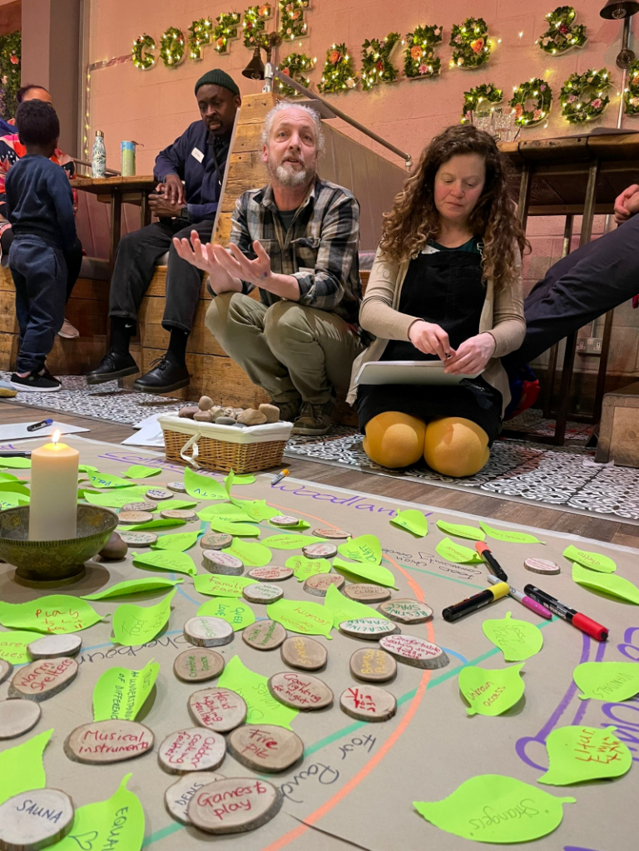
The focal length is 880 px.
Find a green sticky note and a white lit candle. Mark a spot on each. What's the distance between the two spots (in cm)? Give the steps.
Green sticky note: pixel (495, 810), depth ≈ 74.4 cm
White lit candle: pixel (54, 492), depth ≈ 99.8 cm
Offset in the image plane ≈ 51.5 cm
Depth offset = 99.8 - 74.4 = 25.4 cm
Straight-line distance = √(offset in the image plane² + depth offset²) = √(51.5² + 25.4²) = 57.4 cm
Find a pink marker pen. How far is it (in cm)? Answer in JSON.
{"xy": [525, 600], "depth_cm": 111.2}
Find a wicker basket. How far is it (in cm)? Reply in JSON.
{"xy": [225, 445], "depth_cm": 175.4}
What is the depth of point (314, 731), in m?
0.822
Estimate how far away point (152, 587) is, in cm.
107.6
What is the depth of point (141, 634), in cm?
96.7
